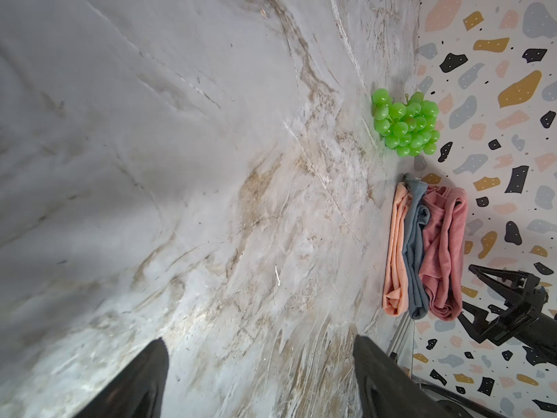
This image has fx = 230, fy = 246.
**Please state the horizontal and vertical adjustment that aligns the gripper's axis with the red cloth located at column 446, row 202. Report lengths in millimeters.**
right by 314 mm, then down by 69 mm

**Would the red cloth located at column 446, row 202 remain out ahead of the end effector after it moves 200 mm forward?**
yes

